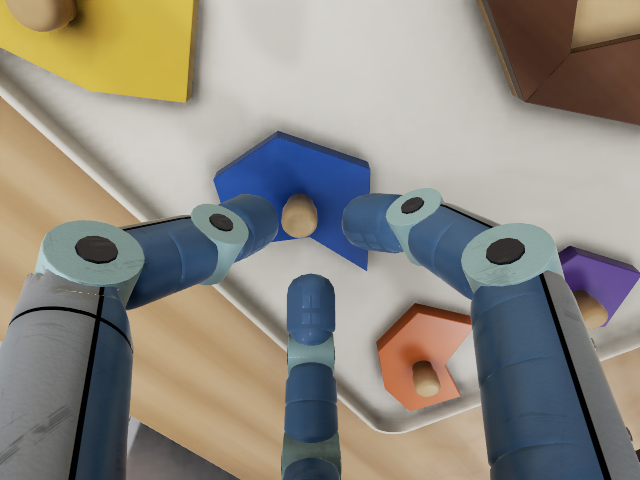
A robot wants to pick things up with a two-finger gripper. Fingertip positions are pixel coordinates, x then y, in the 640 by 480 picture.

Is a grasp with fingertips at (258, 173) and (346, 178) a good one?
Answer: No

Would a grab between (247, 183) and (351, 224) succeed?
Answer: Yes

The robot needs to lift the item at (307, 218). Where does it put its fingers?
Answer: [[257, 203], [340, 211]]

